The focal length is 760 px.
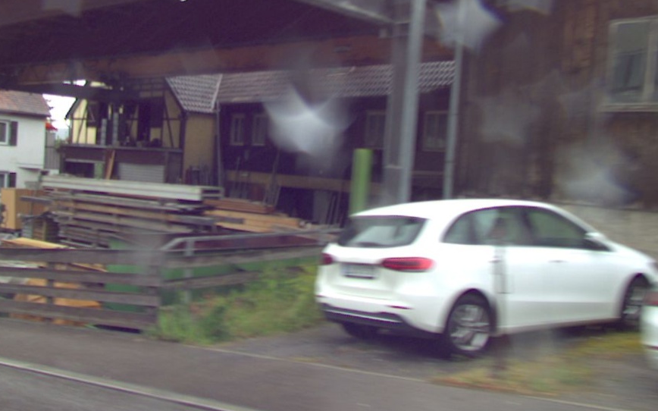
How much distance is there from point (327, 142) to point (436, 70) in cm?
513

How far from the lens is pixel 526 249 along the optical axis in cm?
816

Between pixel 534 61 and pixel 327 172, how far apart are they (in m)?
16.2

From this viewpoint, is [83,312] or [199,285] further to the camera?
[83,312]

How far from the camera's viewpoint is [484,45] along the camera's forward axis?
1261 cm

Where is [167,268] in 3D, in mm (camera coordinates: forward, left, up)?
(8645, 1881, -714)

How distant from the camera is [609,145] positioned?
1126 cm

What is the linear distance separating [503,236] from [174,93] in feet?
84.7

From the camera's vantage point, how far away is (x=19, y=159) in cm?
3791

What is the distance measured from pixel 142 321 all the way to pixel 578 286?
484 centimetres

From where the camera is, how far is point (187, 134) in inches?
1239

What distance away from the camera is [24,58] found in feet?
93.6

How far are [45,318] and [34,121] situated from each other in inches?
1240

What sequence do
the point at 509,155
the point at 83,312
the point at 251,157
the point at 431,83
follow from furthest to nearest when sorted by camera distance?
the point at 251,157
the point at 431,83
the point at 509,155
the point at 83,312

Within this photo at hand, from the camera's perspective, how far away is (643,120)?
11015mm

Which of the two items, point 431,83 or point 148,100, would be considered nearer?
point 431,83

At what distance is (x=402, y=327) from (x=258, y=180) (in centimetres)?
2405

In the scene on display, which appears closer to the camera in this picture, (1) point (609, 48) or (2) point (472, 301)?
(2) point (472, 301)

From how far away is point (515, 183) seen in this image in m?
12.2

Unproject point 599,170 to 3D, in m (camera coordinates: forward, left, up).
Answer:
(11.37, -3.77, 0.49)

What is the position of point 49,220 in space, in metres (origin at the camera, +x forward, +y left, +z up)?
(18.54, 7.12, -0.37)

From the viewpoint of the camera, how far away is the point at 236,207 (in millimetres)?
16729

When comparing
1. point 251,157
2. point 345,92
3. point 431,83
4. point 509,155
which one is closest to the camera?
point 509,155
